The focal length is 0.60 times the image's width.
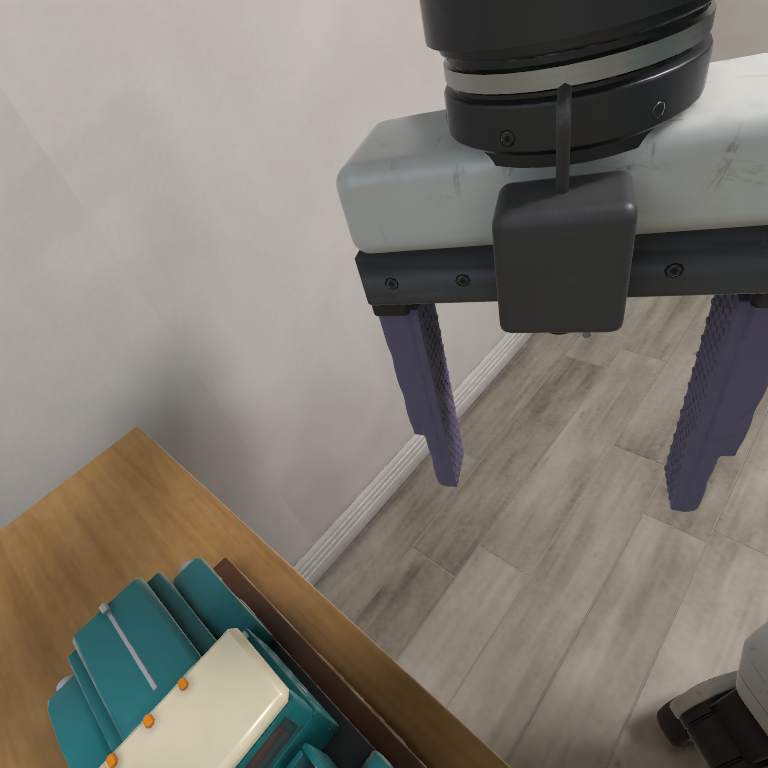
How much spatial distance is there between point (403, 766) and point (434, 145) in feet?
1.23

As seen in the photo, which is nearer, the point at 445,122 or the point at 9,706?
the point at 445,122

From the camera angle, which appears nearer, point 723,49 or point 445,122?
point 445,122

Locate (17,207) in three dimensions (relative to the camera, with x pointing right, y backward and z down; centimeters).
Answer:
(-46.9, -61.0, -22.6)

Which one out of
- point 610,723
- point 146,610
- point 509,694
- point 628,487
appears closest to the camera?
point 146,610

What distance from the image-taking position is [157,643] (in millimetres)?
325

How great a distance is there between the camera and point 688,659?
102.6 cm

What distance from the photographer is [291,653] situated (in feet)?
1.28

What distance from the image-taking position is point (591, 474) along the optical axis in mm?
1390

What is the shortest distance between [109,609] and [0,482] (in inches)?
19.79

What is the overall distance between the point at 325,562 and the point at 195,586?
3.420ft

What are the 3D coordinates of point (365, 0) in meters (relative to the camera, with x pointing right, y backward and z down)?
(-0.034, -0.874, -0.704)

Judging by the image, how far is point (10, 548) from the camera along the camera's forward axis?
57.2 cm

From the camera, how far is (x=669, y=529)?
4.029 ft

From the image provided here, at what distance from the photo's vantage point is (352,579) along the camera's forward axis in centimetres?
133.3

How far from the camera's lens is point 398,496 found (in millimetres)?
1492

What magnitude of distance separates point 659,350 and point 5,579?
5.980 ft

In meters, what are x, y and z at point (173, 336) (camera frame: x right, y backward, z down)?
(-0.362, -0.819, -0.082)

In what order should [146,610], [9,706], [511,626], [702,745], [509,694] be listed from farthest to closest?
[511,626]
[509,694]
[702,745]
[9,706]
[146,610]

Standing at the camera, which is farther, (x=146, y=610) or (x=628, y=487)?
(x=628, y=487)

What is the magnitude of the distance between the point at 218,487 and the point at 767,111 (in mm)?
1033

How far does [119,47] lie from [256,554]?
2.211ft

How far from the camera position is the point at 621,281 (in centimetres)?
11.5
